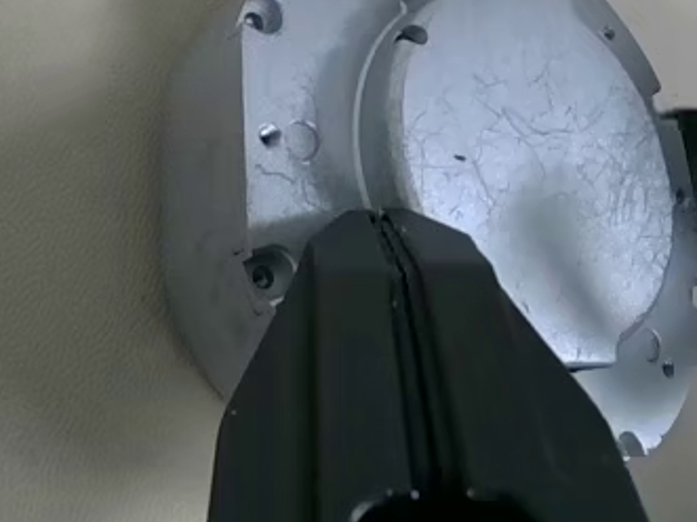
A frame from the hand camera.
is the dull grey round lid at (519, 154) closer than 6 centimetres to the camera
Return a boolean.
False
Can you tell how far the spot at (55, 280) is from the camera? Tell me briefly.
The depth of the spot at (55, 280) is 11.1 centimetres.
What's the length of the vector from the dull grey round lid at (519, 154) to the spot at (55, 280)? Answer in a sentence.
The segment joining the dull grey round lid at (519, 154) and the spot at (55, 280) has a length of 6.6 centimetres.
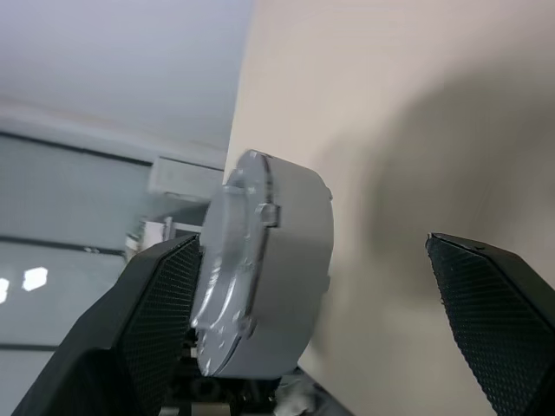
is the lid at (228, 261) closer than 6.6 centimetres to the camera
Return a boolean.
False
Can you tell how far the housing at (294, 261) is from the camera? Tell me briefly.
The depth of the housing at (294, 261) is 8.9 centimetres.
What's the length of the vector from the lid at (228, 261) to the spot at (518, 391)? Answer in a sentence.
The segment joining the lid at (228, 261) and the spot at (518, 391) has a length of 7.1 centimetres.
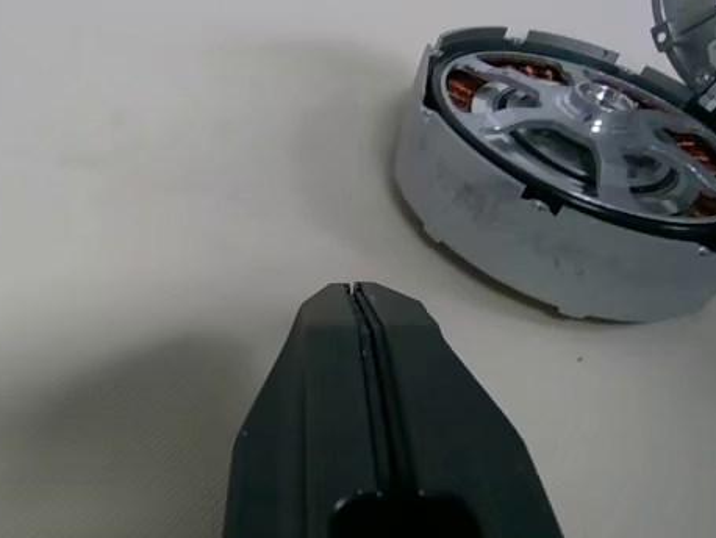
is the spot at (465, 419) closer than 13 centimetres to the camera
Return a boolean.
True
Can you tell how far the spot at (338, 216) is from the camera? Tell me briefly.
The depth of the spot at (338, 216) is 15.4 centimetres.
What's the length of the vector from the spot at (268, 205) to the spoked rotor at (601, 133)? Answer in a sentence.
The segment joining the spot at (268, 205) and the spoked rotor at (601, 133) has a length of 8.4 centimetres.
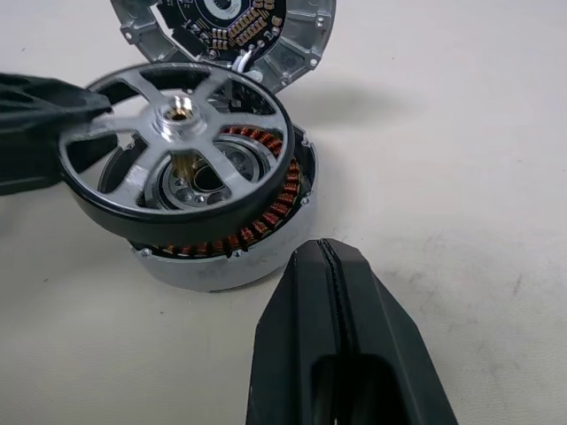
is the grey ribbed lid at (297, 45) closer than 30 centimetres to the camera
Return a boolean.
True
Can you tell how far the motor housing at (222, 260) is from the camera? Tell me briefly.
The depth of the motor housing at (222, 260) is 12.3 centimetres.
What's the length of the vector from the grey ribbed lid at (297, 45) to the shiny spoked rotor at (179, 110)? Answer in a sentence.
The segment joining the grey ribbed lid at (297, 45) and the shiny spoked rotor at (179, 110) has a length of 7.1 centimetres.
